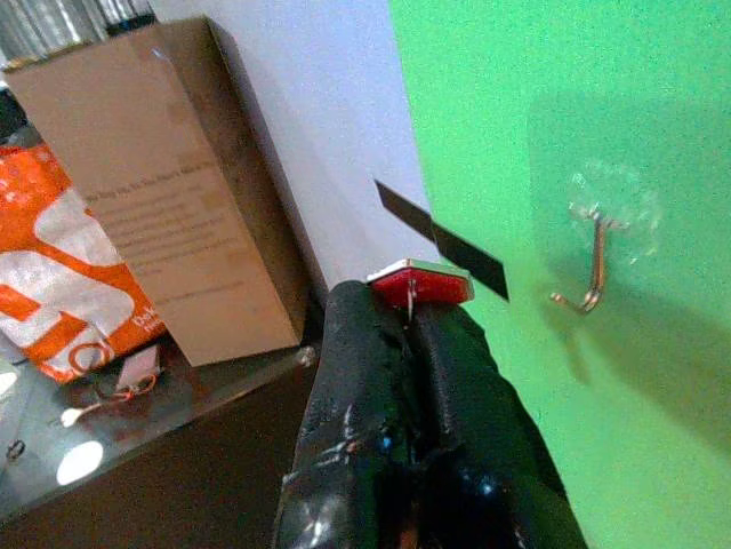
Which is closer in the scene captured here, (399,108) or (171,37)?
(399,108)

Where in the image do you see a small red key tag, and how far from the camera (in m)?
[419,283], 0.092 m

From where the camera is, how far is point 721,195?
8.6cm

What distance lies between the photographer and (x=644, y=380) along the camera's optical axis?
12.6 cm

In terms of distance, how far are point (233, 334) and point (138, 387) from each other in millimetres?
166

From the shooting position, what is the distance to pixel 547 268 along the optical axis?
0.145 meters

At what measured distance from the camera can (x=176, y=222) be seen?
1.689 feet

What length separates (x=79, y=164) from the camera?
48.9cm

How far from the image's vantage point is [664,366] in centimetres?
11.8

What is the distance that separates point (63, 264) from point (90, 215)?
3.26 inches

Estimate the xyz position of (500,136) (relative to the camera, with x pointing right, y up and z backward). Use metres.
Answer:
(0.042, 0.040, -0.138)

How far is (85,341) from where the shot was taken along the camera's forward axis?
26.57 inches

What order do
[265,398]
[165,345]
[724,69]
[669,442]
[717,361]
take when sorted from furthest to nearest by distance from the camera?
[165,345] → [265,398] → [669,442] → [717,361] → [724,69]

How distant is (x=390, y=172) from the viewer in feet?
0.790

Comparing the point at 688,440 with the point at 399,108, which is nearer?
the point at 688,440

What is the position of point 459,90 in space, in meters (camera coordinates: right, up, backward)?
(0.031, 0.058, -0.149)

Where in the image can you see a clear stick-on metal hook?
(599, 257)

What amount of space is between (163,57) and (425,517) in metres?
0.485

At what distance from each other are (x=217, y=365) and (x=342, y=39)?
1.621 feet
